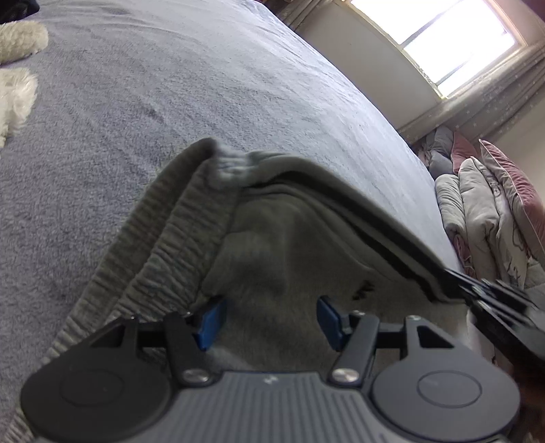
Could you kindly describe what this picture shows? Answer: A dark two-fingered gripper is over a rumpled piece of grey fabric on a grey, bed-like surface, with a pile of soft fabric items at the right and a bright window in the sloped ceiling.
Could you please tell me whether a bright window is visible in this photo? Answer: Yes, there is a bright window in the sloped ceiling at the upper right.
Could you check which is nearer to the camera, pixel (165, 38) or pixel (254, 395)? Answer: pixel (254, 395)
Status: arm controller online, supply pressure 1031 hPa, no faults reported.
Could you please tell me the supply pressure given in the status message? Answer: 1031 hPa
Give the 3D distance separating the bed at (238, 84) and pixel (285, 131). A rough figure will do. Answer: 10cm
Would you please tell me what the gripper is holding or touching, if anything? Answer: The gripper's dark fingers are open right at a piece of grey fabric, but they don't clearly have a grip on it.
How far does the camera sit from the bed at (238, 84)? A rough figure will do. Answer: 34cm
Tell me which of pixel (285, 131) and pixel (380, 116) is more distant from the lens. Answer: pixel (380, 116)
